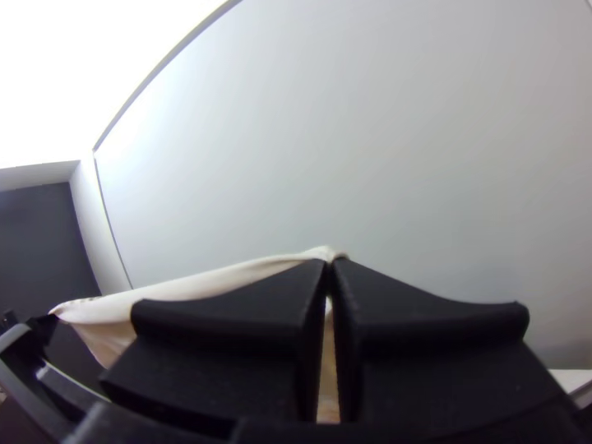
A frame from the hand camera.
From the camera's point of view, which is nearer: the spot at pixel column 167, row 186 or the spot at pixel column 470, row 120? spot at pixel column 470, row 120
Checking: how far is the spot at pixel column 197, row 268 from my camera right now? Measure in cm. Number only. 81.3
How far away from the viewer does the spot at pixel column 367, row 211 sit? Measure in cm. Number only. 56.5
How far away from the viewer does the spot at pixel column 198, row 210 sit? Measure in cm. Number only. 75.9
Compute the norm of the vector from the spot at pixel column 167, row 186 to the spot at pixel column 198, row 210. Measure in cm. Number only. 14.7
